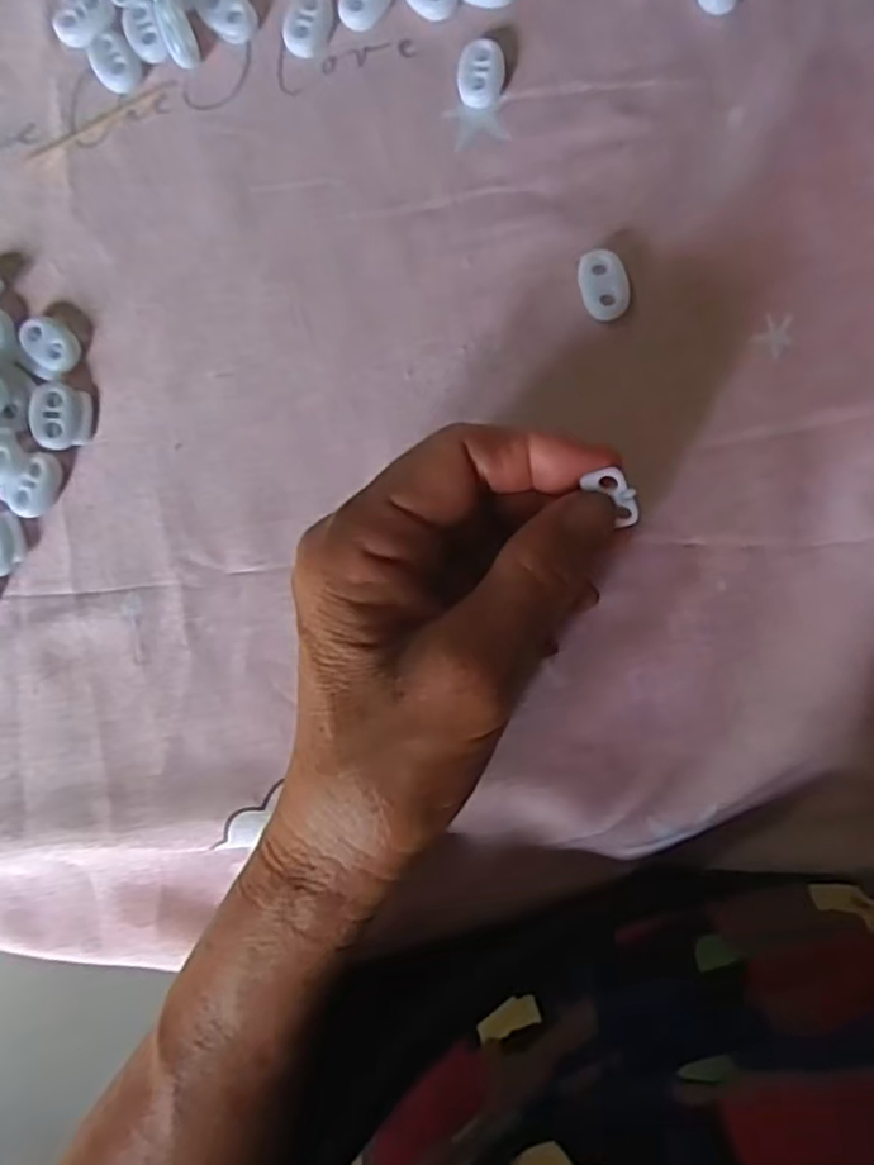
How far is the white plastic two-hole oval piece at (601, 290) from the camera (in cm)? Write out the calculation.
Edges: (604, 248), (604, 323)
True span ≈ 2.4 cm
Apparent span = 323 − 248 = 75 px
Focal length ≈ 830 px
Distance from the camera = focal length × true span ÷ apparent span = 830 × 2.4 ÷ 75 = 26.6 cm
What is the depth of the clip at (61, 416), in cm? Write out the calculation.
Edges: (58, 381), (58, 451)
True span ≈ 2.4 cm
Apparent span = 451 − 381 = 70 px
Distance from the camera = focal length × true span ÷ apparent span = 830 × 2.4 ÷ 70 = 28.5 cm
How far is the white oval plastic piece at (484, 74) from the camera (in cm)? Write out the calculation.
Edges: (481, 38), (481, 111)
True span ≈ 2.5 cm
Apparent span = 111 − 38 = 73 px
Distance from the camera = focal length × true span ÷ apparent span = 830 × 2.5 ÷ 73 = 28.4 cm
